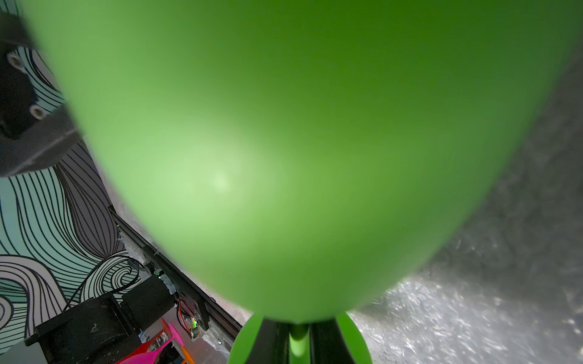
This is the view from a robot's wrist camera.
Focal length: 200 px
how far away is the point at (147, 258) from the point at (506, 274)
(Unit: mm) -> roughly 493 millimetres
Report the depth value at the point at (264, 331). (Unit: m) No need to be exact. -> roughly 0.07 metres
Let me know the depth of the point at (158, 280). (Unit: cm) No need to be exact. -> roughly 34 centimetres
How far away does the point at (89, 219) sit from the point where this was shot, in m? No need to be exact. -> roughly 0.49 metres
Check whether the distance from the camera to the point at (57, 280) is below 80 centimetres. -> yes
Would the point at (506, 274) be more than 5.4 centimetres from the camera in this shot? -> yes
